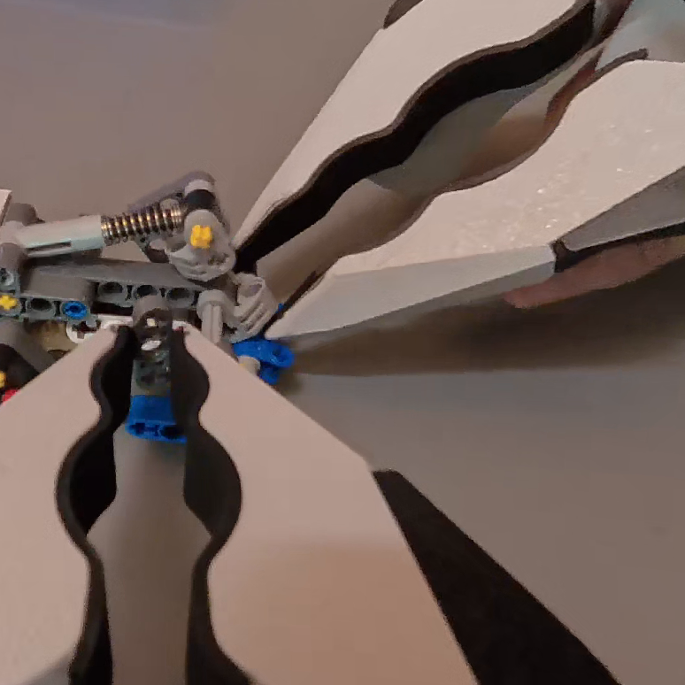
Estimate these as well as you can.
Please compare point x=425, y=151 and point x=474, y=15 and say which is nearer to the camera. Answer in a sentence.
Point x=474, y=15 is nearer the lens.
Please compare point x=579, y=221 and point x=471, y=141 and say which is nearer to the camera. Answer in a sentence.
Point x=579, y=221 is nearer the lens.
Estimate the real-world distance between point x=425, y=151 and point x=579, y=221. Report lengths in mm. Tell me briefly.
57 millimetres or so.
